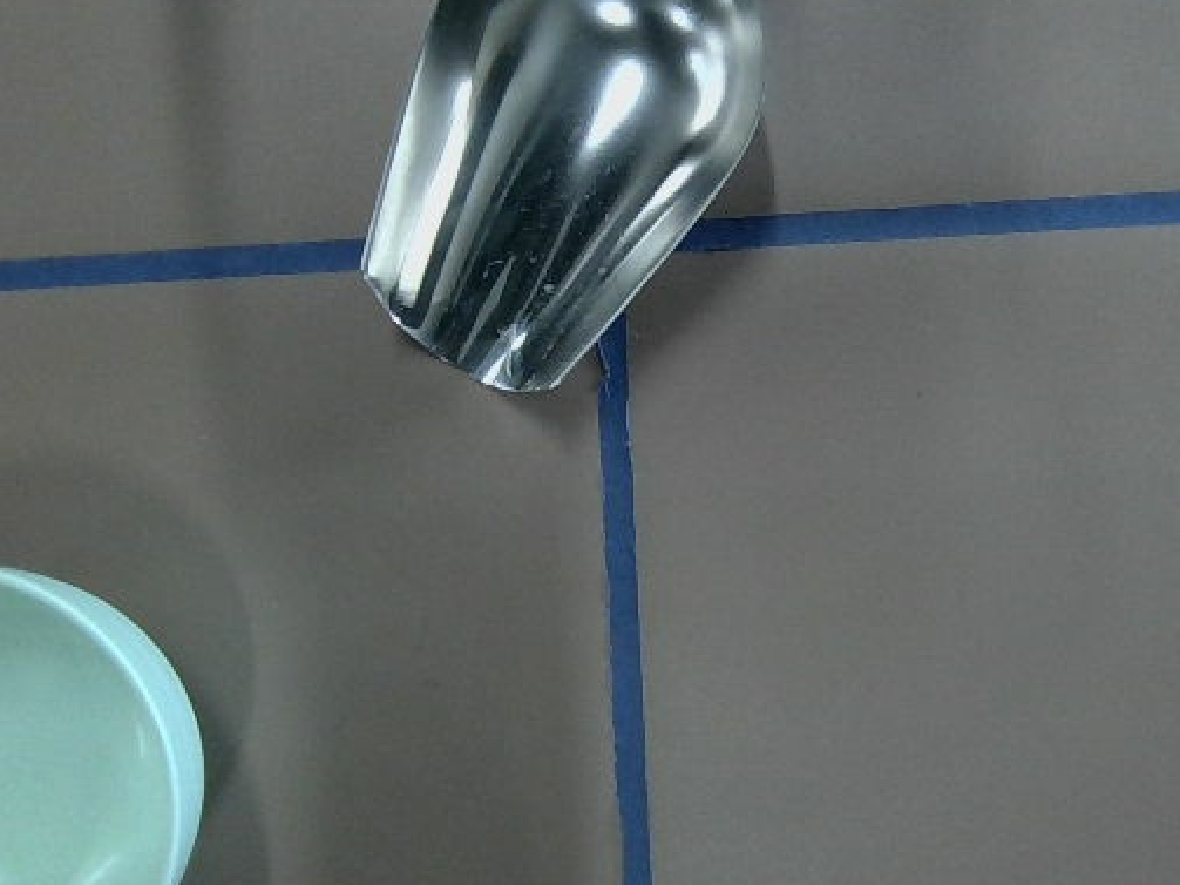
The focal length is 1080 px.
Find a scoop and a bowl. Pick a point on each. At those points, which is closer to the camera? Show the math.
Scoop: at (559, 118), depth ≈ 31.8 cm
Bowl: at (29, 775), depth ≈ 35.2 cm
Compare the depths: 31.8 < 35.2
Closer to the camera: scoop
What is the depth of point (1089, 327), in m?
0.337
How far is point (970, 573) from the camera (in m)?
0.339
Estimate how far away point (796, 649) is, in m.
0.342
